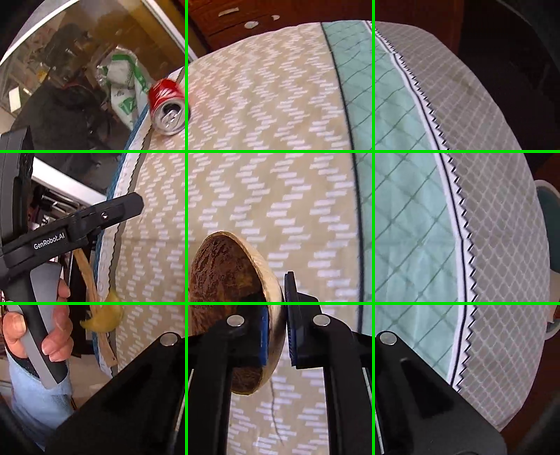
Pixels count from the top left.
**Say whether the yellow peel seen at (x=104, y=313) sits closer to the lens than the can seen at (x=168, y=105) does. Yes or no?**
yes

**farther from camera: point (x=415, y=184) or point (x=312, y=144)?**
point (x=312, y=144)

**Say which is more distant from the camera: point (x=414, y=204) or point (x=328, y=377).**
point (x=414, y=204)

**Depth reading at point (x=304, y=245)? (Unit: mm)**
156 millimetres

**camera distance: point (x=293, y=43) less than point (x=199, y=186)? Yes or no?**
no

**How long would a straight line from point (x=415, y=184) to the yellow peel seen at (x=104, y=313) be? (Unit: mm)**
347 millimetres

